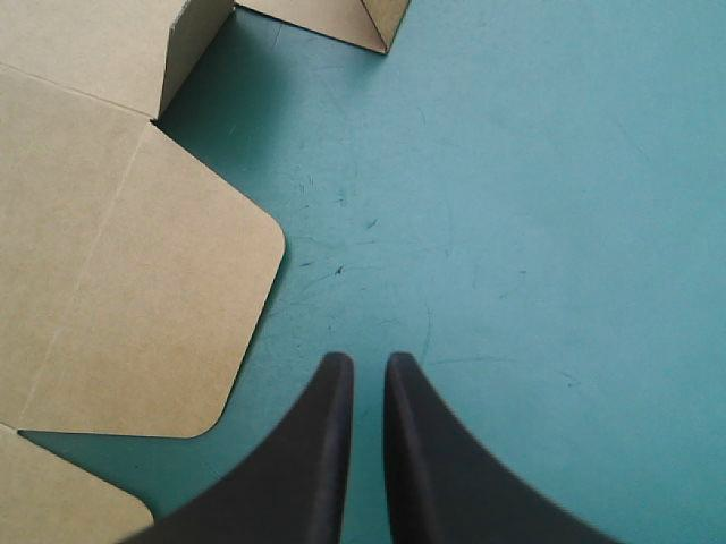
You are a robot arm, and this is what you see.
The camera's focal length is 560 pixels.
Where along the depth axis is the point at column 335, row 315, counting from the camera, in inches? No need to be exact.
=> 12 inches
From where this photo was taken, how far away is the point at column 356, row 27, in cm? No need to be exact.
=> 35 centimeters
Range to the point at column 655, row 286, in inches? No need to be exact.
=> 12 inches
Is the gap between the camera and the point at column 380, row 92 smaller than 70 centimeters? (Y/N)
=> Y
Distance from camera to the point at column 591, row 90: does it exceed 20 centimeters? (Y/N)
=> Y
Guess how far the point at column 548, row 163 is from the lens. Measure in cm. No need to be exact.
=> 32 centimeters
